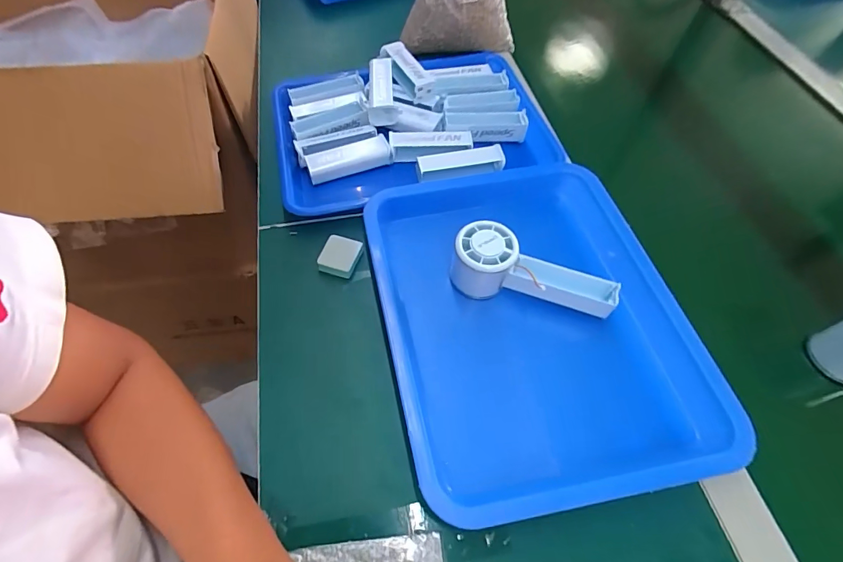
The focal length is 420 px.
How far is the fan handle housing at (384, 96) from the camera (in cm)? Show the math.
Opposite edges: (378, 58), (384, 126)
True span ~ 8.7 cm
Span in the image = sqrt((384 - 378)**2 + (126 - 58)**2) = 68 px
Depth = focal length * true span / span in the image = 420 * 8.7 / 68 = 53.7 cm
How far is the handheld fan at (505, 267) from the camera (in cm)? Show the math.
Opposite edges: (453, 261), (621, 286)
True span ~ 16.1 cm
Span in the image = sqrt((621 - 453)**2 + (286 - 261)**2) = 170 px
Depth = focal length * true span / span in the image = 420 * 16.1 / 170 = 39.8 cm
